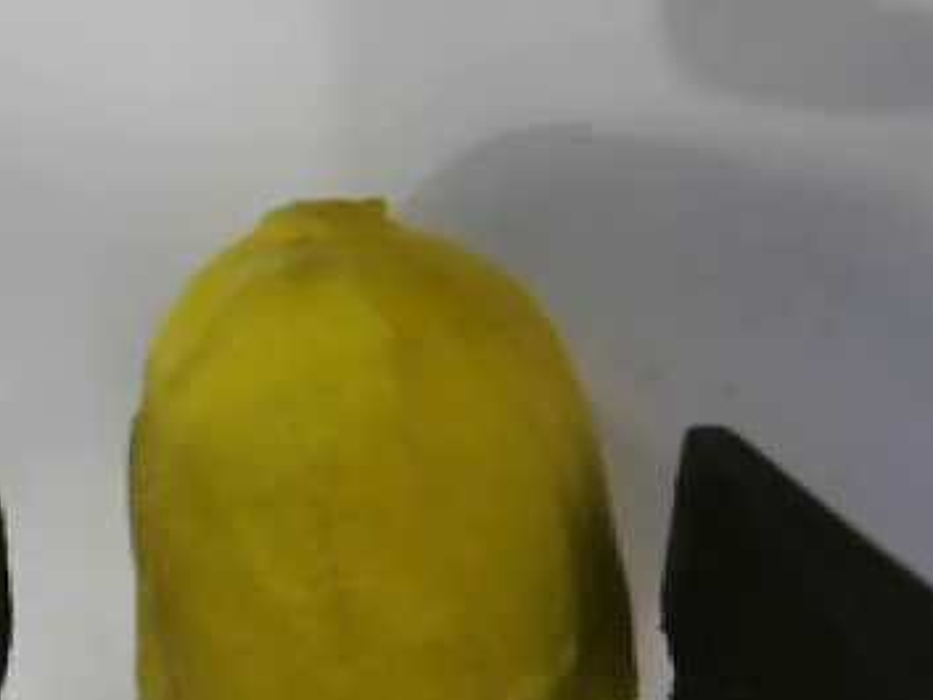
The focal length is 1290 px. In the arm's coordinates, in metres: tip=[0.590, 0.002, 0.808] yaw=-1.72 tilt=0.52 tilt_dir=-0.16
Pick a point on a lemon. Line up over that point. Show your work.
Lemon: pixel (387, 677)
Spot straight below the gripper: (332, 520)
Offset right in the picture: about 0.004 m
Offset up in the picture: about -0.011 m
Picture right, in the arm's axes = (cos(yaw), sin(yaw)) = (cos(-1.72), sin(-1.72)) = (-0.149, -0.989)
Picture up, in the arm's axes = (-sin(yaw), cos(yaw)) = (0.989, -0.149)
Move = offset right * picture right + offset up * picture up = 0.004 * (-0.149, -0.989) + (-0.011) * (0.989, -0.149) = (-0.011, -0.002) m
Goal = tip + move = (0.590, 0.002) + (-0.011, -0.002) = (0.579, 0.000) m
Distance to move = sqrt((-0.011)^2 + (-0.002)^2) = 0.011 m
Lined up before moving (within 0.02 m)? 0.011 < 0.02, so yes
